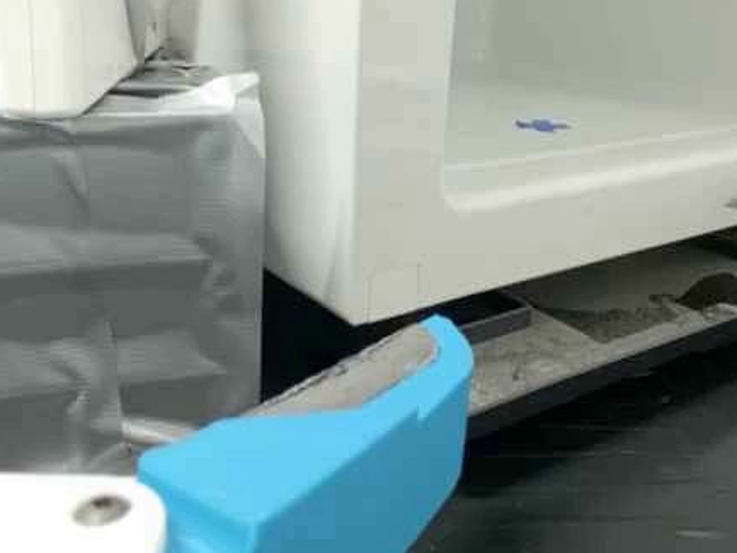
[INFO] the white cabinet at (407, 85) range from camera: 8.5 in
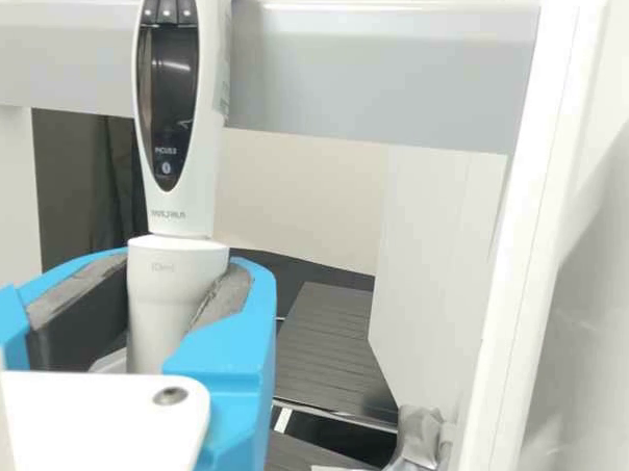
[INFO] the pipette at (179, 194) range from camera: 4.6 in
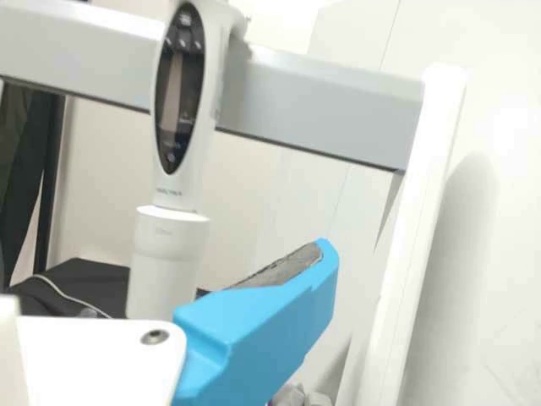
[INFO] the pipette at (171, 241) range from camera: 6.8 in
